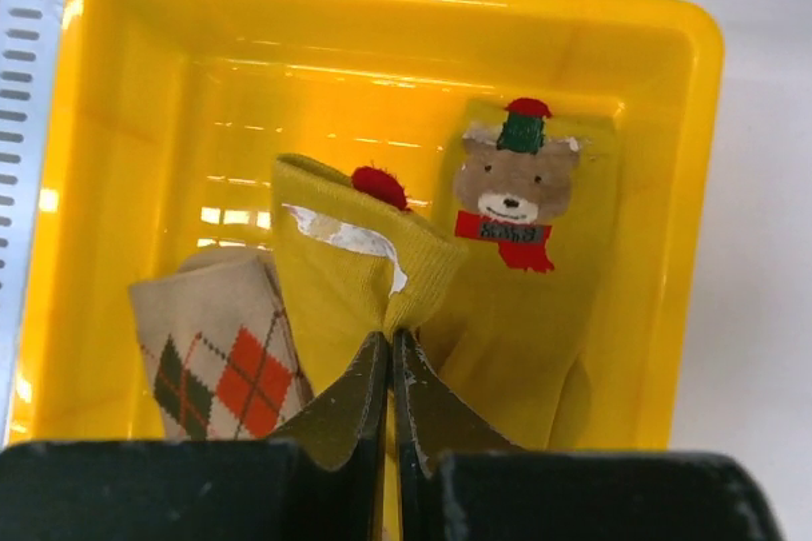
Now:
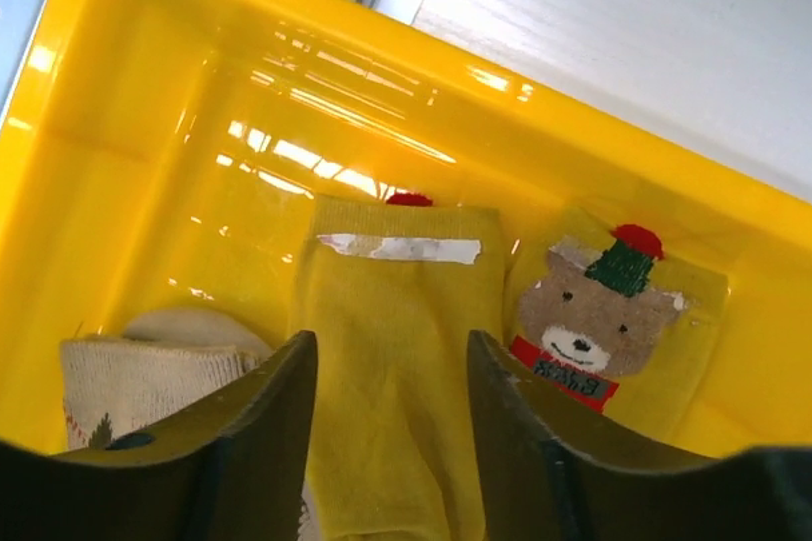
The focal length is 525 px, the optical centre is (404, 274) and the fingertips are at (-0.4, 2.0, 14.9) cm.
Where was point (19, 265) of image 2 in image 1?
[80, 219]
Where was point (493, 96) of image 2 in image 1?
out of view
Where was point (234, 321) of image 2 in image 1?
[250, 245]
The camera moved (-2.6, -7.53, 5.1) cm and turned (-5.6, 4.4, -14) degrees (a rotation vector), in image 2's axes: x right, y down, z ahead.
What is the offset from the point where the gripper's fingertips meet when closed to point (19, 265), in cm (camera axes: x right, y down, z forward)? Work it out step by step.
In image 1: (80, 219)
Lens distortion: small
With the camera's turn undone = (80, 219) rotated by (5.6, -4.4, 14) degrees = (45, 74)
Parallax in y = 74 − 265 = -191 px
Pixels from centre = 74 − 274 = -200 px
Depth = (focal length × move down − pixels from centre × move ahead) ÷ parallax = (525 × (-7.53) − (-200) × 5.1) ÷ (-191) = (-3953.25 − (-1020)) ÷ (-191) = -2933.25 ÷ (-191) = 15.4 cm
Right of the camera ≈ -11.5 cm
Down from the camera ≈ -0.3 cm
Offset = (right, down, depth) − fingertips = (-11.5, -0.3, 15.4) − (-0.4, 2.0, 14.9) = (-11.1, -2.3, 0.5) cm
Between the fingers? no
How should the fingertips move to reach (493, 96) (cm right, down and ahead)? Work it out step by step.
In image 1: out of view, so can't triangulate
Depth by eye ≈ 13.9 cm
Right of the camera = (x − centre x) × depth ÷ focal length = (493 − 404) × 13.9 ÷ 525 = 2.4 cm
Down from the camera = (y − centre y) × depth ÷ focal length = (96 − 274) × 13.9 ÷ 525 = -4.7 cm
Offset = (right, down, depth) − fingertips = (2.4, -4.7, 13.9) − (-0.4, 2.0, 14.9) = (2.8, -6.7, -1.0) cm
Between the fingers? no
